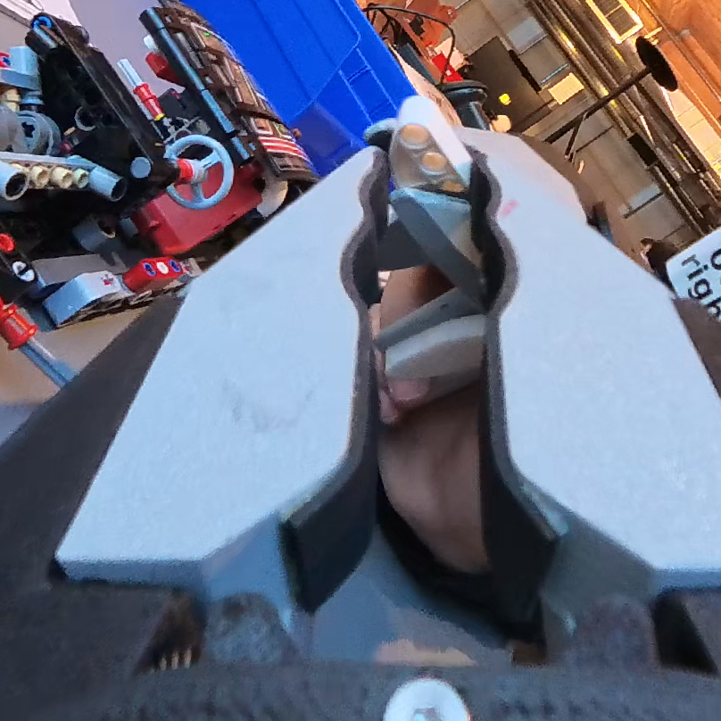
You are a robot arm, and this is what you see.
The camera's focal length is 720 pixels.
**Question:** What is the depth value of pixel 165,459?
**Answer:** Somewhere near 3.1 inches.

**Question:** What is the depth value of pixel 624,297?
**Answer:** Somewhere near 3.6 inches.

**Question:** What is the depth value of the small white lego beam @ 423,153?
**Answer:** Somewhere near 5.4 inches.

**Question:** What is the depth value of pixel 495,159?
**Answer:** Somewhere near 4.7 inches.

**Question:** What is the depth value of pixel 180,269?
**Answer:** Somewhere near 9.8 inches.

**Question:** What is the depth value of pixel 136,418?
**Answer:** Somewhere near 3.3 inches.

